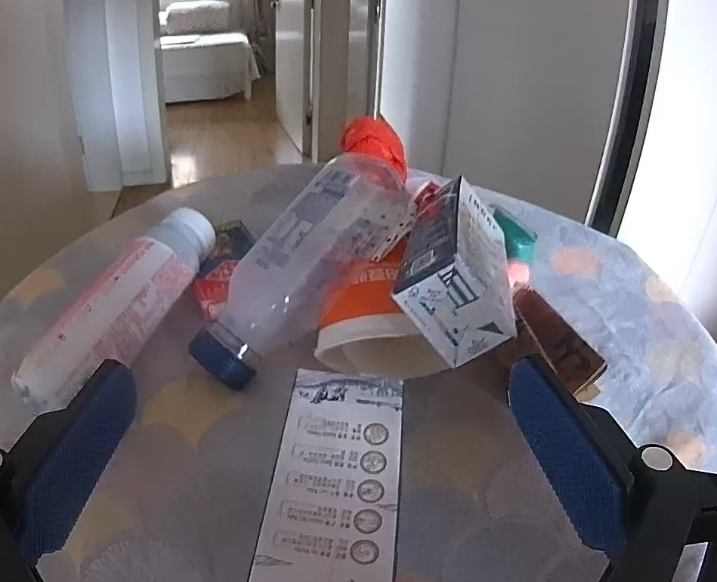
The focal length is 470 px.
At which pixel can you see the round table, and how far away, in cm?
(474, 551), 18.8 cm

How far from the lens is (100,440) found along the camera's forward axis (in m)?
0.09

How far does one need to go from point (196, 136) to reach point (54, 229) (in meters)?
2.16

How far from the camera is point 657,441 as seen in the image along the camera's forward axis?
0.23m

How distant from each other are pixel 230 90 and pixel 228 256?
3.54m

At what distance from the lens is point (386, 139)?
16.87 inches

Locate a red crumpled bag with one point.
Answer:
[372,139]

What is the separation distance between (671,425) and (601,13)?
0.58 metres

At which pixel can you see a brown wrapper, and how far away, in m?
(561, 349), 0.257 m

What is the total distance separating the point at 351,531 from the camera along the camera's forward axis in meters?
0.17

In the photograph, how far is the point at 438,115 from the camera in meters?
1.08

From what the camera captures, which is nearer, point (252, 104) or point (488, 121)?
point (488, 121)

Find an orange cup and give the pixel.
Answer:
[376, 323]

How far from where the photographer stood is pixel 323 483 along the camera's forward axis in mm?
181

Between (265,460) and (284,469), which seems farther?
(265,460)

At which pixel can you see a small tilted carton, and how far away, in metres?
[459,293], 0.207 metres

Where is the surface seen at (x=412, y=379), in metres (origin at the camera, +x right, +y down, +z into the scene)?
(0.033, 0.053, 0.273)

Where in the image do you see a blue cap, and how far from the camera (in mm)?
(225, 358), 233 mm

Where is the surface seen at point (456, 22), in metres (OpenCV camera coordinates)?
(0.242, -0.617, 0.937)

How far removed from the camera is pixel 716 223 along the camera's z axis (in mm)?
756

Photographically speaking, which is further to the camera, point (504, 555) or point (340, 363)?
point (340, 363)

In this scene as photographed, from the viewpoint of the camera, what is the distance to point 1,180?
64.8cm

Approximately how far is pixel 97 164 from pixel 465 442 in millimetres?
2386
